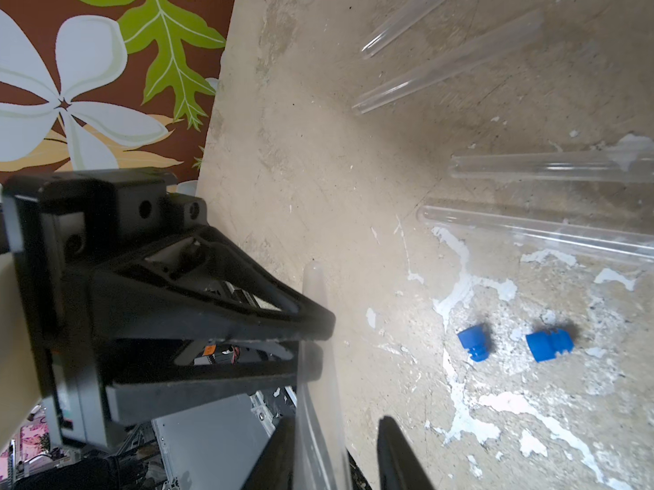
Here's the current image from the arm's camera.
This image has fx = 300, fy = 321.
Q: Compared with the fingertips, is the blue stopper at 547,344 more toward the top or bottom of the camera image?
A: Top.
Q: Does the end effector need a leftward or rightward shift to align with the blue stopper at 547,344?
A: Right.
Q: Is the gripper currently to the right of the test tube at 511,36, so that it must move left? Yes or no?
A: No.
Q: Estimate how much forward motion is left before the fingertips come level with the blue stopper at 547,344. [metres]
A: 0.073 metres.
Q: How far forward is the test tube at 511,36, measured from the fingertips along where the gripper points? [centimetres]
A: 17.1 centimetres.
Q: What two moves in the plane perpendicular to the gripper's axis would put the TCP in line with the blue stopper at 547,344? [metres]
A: Right by 0.122 metres; down by 0.027 metres.
